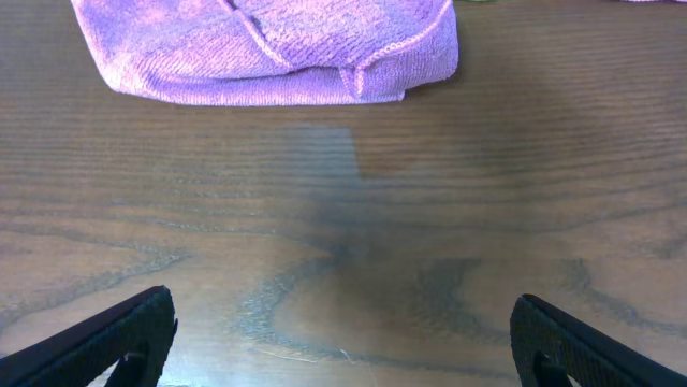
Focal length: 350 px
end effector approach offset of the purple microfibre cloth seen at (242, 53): 127 mm.
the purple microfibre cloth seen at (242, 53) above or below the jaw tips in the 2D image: Above.
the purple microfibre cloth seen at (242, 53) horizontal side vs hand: Left.
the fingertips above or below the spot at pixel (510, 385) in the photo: Above.
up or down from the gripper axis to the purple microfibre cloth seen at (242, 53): Up.
